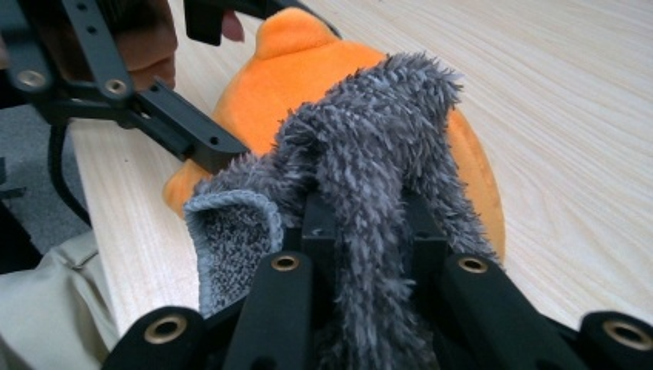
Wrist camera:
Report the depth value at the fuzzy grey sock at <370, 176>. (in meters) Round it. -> approximately 0.07 m
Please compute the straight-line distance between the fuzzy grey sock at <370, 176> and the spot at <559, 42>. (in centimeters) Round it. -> approximately 36 cm
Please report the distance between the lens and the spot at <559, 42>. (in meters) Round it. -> approximately 0.32 m
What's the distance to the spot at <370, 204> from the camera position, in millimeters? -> approximately 72 mm
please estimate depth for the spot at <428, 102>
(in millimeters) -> approximately 82 mm
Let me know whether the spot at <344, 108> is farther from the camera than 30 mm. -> yes
